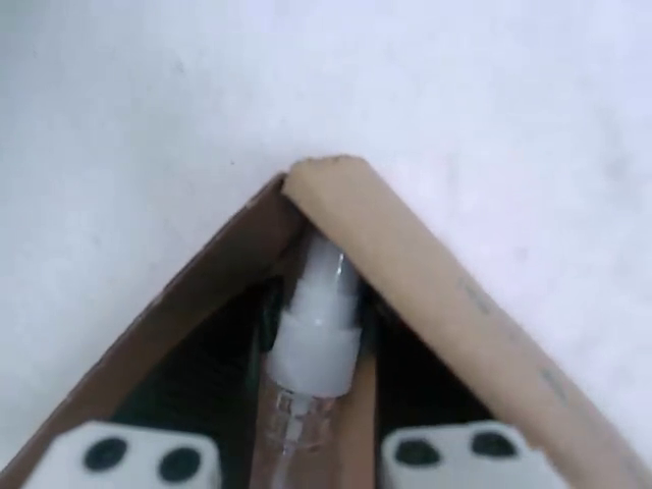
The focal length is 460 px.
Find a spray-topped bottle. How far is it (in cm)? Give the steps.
Location: (311, 361)
Endpoints: (268, 358), (353, 371)
Size in the image = sqrt((353 - 268)^2 + (371 - 358)^2) = 86 px
Real size ≈ 2.3 cm
Distance = focal length * real size / size in the image = 460 * 2.3 / 86 = 12.3 cm
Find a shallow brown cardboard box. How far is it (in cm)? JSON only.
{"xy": [340, 194], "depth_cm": 10.2}
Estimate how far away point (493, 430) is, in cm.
7.9
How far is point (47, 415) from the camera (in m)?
0.187
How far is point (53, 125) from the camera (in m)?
0.157
